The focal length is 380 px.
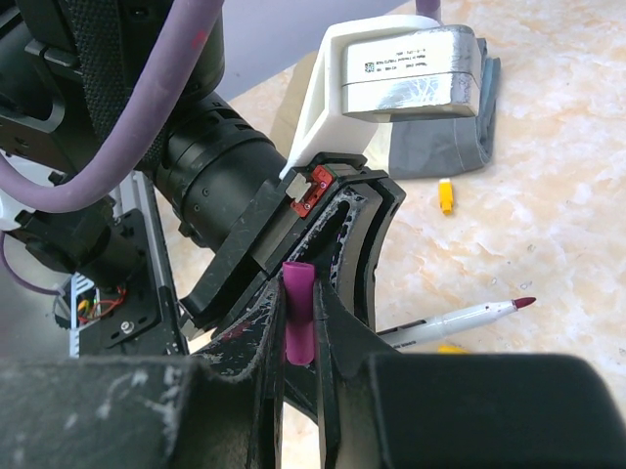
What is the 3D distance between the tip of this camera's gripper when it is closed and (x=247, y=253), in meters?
0.03

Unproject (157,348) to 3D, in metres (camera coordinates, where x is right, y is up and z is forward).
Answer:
(-0.165, -0.118, 0.406)

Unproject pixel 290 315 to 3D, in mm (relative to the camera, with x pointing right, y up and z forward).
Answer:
(-8, -29, 144)

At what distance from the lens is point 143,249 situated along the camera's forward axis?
1.593 feet

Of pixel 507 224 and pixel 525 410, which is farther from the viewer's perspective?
pixel 507 224

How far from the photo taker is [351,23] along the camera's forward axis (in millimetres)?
121

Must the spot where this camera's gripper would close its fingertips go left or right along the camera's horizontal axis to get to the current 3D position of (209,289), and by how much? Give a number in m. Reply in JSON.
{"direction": "left", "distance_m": 0.040}

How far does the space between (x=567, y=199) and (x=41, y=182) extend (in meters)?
0.49

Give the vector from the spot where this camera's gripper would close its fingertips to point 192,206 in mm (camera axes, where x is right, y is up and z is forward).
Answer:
(-51, 34, 25)

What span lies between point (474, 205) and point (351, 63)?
305 mm

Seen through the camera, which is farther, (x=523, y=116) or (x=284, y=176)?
(x=523, y=116)

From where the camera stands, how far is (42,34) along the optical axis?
15.1cm

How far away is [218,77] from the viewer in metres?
0.17

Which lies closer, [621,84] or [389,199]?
[389,199]

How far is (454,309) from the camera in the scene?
1.104 feet

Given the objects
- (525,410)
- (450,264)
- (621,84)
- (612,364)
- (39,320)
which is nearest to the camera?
(525,410)

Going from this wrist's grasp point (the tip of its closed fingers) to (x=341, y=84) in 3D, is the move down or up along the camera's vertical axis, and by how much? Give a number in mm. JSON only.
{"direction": "up", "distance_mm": 71}

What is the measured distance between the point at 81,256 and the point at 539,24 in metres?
0.63

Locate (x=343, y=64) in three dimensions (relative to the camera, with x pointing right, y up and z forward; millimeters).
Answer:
(10, 57, 125)

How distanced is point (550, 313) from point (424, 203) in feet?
0.52

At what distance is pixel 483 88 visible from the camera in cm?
44.7

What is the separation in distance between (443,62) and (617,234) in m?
0.32

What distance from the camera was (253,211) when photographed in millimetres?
147

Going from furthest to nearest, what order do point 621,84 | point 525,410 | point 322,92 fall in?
1. point 621,84
2. point 322,92
3. point 525,410

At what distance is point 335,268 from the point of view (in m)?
0.14

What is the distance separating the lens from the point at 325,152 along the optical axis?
0.14 metres

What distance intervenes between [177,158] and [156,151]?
1.1cm
